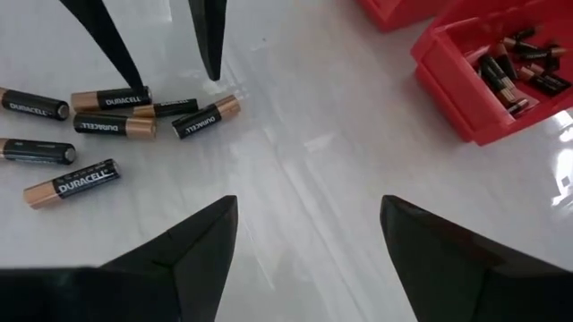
If a tool sits on the right side of the small battery seen at <48, 192> in the camera's view and pushes it sideways, will the small battery seen at <48, 192> move away from the gripper?
=> yes
Trimming one side off the image so that the small battery seen at <48, 192> is cut out, which side goes, the left or right?
=> left
